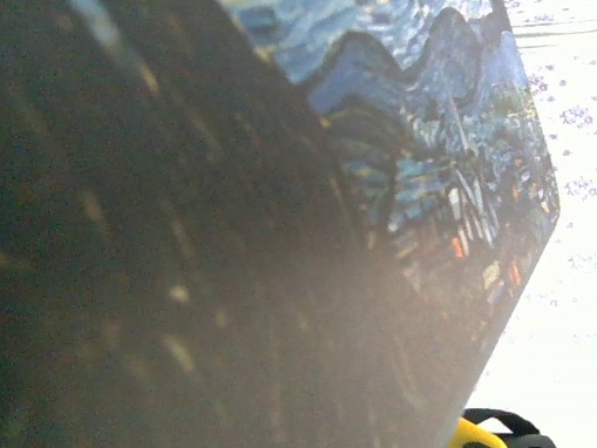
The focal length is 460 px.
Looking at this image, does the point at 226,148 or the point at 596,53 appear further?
the point at 596,53

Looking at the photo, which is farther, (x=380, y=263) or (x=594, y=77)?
(x=594, y=77)

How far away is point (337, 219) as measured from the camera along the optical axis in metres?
0.057

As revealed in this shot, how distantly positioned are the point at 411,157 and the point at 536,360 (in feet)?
2.495

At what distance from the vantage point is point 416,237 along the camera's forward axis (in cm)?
6.9

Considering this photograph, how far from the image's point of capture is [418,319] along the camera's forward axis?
66mm

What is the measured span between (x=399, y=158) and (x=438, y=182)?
1.2 centimetres

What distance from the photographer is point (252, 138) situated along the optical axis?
5.0 centimetres

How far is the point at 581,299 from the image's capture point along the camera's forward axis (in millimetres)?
707

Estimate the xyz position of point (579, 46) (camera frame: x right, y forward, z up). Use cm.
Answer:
(46.2, 74.6, 29.1)

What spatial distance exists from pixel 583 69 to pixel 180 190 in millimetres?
881

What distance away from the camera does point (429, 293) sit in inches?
2.72

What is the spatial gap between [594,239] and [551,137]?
17.4cm

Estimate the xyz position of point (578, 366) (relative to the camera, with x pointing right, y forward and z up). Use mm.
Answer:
(427, 697, -217)

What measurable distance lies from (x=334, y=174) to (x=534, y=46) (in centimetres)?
84.4

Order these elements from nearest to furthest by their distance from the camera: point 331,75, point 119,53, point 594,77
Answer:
1. point 119,53
2. point 331,75
3. point 594,77

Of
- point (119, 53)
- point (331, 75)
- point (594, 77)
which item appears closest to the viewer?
point (119, 53)

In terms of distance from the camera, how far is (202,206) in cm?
4.4

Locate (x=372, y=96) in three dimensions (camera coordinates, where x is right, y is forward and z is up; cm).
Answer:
(1.1, 6.7, 1.9)

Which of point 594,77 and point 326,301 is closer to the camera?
point 326,301

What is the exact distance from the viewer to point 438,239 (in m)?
0.074

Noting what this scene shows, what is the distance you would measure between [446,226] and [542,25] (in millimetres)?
828

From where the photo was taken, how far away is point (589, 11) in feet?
2.343
